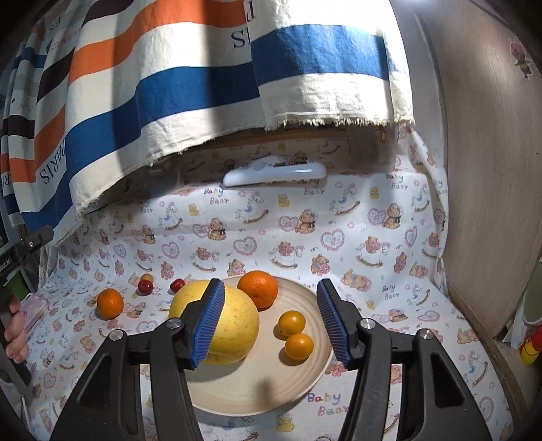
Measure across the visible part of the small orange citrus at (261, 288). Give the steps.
Actual size ≈ 4.7 cm
Edges: (246, 273), (274, 301)
Size in pixels = √((274 − 246)² + (301 − 273)²) = 40 px
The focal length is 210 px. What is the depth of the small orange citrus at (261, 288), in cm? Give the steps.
Depth = focal length × actual size ÷ size in pixels = 210 × 4.7 ÷ 40 = 24.7 cm
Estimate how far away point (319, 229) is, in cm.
29.6
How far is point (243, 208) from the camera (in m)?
0.286
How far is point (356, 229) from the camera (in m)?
0.284
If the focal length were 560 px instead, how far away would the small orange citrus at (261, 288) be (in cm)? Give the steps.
Depth = focal length × actual size ÷ size in pixels = 560 × 4.7 ÷ 40 = 65.8 cm
